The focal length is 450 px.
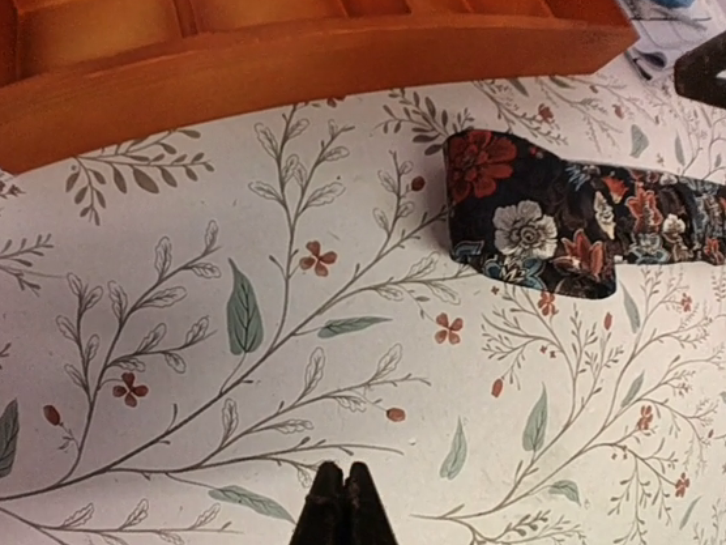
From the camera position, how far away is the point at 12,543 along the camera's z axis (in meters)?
0.112

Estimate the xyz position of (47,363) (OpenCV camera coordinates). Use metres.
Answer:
(-0.115, 0.035, 0.133)

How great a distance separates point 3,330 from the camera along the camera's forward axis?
128 mm

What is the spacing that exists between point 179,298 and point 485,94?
0.181 meters

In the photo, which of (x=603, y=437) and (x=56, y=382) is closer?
(x=56, y=382)

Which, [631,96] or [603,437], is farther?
[631,96]

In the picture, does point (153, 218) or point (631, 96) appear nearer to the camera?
point (153, 218)

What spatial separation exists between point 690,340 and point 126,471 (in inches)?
12.78

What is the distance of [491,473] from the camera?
18.0cm

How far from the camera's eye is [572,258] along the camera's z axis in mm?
156

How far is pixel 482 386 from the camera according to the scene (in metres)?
0.186

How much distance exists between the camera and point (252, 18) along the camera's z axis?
0.182 meters

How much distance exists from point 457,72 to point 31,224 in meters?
0.204

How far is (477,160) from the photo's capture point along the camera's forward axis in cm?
15.7

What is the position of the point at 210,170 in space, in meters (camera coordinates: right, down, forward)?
(-0.060, -0.040, 0.166)

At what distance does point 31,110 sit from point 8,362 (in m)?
0.092

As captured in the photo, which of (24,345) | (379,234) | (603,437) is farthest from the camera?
(603,437)

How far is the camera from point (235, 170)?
16.9 centimetres

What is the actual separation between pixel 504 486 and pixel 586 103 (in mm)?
229

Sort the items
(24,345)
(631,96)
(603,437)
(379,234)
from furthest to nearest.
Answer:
1. (631,96)
2. (603,437)
3. (379,234)
4. (24,345)

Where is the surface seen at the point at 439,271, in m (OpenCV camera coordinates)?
(0.033, 0.000, 0.189)

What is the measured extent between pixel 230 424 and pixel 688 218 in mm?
292

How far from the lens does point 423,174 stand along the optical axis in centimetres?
19.6
